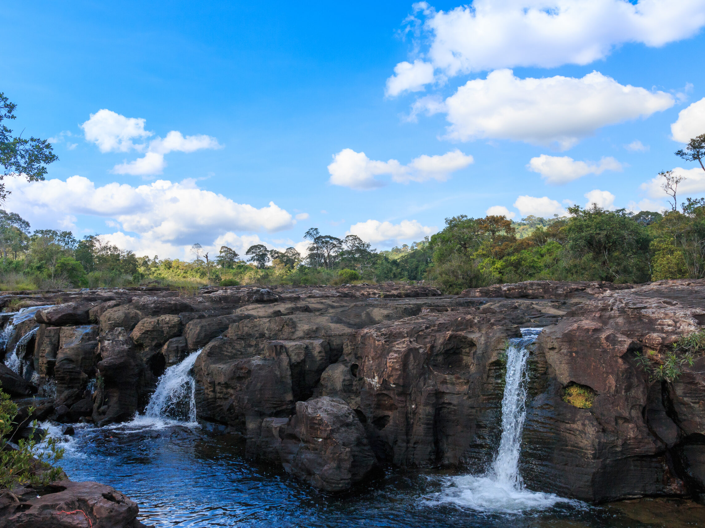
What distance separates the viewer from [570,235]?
33.2m

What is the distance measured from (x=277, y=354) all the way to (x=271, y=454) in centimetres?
290

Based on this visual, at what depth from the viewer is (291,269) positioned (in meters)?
76.2

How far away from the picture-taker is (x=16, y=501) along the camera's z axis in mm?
5574

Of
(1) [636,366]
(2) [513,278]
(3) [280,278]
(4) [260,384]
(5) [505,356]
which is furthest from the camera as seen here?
(3) [280,278]

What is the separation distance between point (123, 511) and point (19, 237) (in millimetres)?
74607

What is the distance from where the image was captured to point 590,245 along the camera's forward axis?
32.4 metres

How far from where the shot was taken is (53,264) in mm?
46312

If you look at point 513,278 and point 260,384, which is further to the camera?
point 513,278

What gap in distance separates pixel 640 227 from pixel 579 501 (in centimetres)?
3044

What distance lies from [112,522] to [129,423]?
31.8 ft

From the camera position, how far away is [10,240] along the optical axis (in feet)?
201

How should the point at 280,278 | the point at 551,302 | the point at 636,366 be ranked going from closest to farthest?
the point at 636,366, the point at 551,302, the point at 280,278

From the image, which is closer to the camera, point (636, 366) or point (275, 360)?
point (636, 366)

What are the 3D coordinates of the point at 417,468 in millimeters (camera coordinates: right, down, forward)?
(1488, 4707, 10642)

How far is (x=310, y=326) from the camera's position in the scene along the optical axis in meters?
15.0

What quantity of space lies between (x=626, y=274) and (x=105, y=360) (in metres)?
31.4

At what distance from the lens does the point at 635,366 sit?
8.97 m

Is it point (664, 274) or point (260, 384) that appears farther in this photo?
point (664, 274)

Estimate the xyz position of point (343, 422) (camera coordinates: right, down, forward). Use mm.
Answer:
(-204, 3513, 10234)

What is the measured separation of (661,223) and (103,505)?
40.1m

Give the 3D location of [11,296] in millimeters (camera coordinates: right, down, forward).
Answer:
(-20056, 1948, 27344)

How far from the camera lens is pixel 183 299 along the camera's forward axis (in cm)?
2074
